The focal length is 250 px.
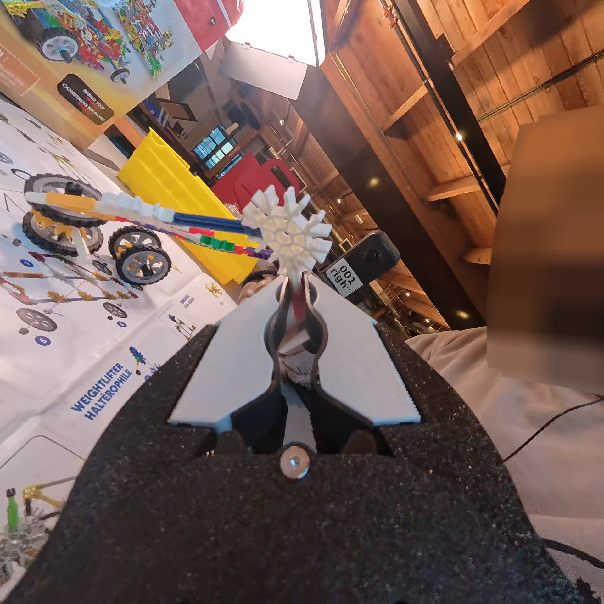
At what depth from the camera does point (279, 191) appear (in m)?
1.051

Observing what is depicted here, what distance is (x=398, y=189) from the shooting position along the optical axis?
4.012 meters

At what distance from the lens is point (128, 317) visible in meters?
0.205

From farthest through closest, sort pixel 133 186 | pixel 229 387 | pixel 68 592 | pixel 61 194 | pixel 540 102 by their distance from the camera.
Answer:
pixel 540 102, pixel 133 186, pixel 61 194, pixel 229 387, pixel 68 592

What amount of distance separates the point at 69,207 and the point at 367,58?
15.185ft

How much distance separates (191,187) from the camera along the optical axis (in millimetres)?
458

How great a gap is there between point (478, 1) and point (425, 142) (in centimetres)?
152.8

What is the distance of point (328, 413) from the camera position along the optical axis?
0.071 meters

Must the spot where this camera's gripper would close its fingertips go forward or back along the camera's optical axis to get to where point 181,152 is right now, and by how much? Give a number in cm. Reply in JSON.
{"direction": "forward", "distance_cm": 338.5}

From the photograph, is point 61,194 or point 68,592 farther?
point 61,194

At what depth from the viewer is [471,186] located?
3.083m

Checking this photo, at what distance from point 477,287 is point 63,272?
211.29 inches

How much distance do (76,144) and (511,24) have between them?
3311mm

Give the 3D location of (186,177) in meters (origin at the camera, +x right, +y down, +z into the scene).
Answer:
(-0.206, -0.222, 0.453)

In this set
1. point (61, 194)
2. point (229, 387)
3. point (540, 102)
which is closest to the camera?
point (229, 387)

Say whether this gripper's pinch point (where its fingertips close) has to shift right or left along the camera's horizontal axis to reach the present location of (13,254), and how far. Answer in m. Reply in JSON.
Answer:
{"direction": "left", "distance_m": 0.179}

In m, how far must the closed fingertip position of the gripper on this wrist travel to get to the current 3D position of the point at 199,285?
0.288

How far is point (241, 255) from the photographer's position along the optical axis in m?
0.495

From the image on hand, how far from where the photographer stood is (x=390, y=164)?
3913 mm

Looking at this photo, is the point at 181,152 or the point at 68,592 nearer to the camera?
the point at 68,592

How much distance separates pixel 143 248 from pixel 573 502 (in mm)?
415

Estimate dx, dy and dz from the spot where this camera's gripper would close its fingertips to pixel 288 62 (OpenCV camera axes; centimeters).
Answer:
(-2.9, -49.2, 38.3)

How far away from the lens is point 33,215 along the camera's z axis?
178mm

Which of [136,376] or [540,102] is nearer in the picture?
[136,376]

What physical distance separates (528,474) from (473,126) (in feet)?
10.774

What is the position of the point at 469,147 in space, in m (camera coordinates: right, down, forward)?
(1.717, -1.582, 2.598)

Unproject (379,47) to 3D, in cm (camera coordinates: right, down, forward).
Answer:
(95.7, -313.3, 311.4)
